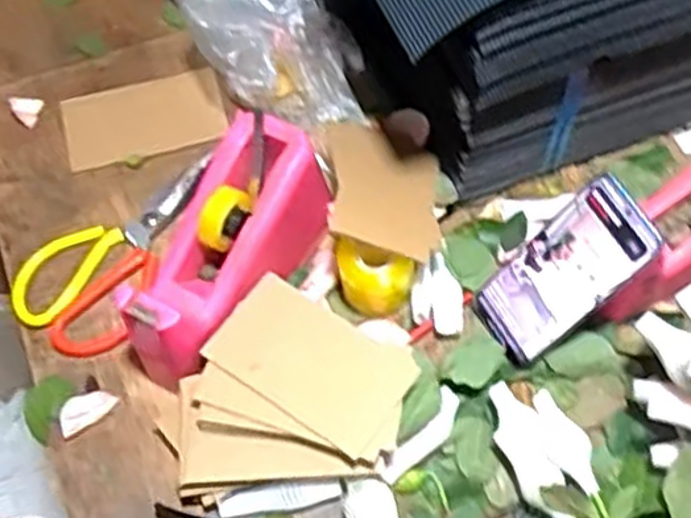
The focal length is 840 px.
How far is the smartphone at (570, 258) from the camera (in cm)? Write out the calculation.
Opposite edges: (493, 335), (639, 205)
Actual size across the line of sight ≈ 14.8 cm
Apparent size = sqrt((639 - 493)^2 + (335 - 205)^2) = 195 px
Distance = focal length * actual size / apparent size = 840 * 14.8 / 195 = 63.8 cm
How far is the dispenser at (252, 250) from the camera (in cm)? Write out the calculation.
Opposite edges: (306, 134), (146, 374)
Actual size across the line of sight ≈ 22.0 cm
Apparent size = sqrt((306 - 146)^2 + (374 - 134)^2) = 288 px
Distance = focal length * actual size / apparent size = 840 * 22.0 / 288 = 64.2 cm
